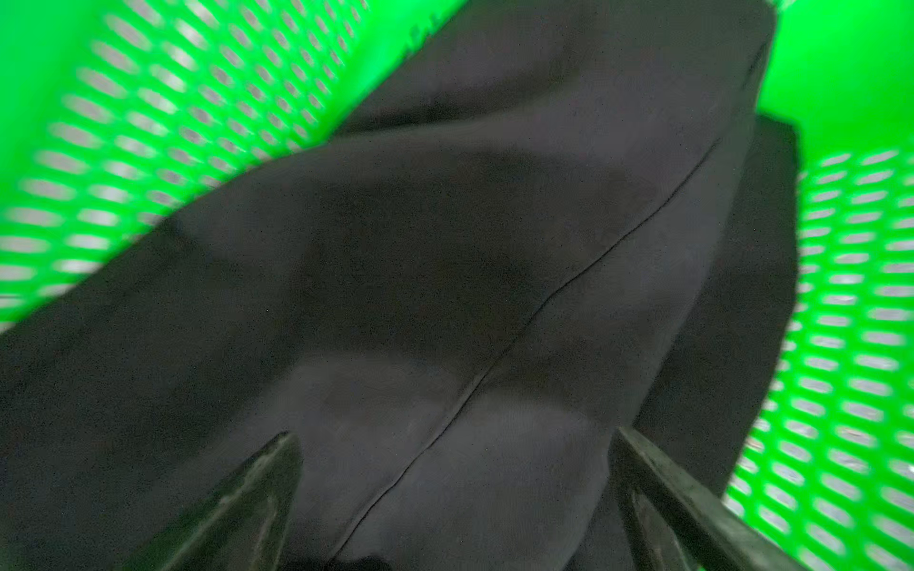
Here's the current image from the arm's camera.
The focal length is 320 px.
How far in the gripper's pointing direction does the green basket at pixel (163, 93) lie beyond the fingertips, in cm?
About 5.0 centimetres

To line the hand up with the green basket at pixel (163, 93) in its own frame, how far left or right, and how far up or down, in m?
Left by 0.091 metres, up by 0.090 metres

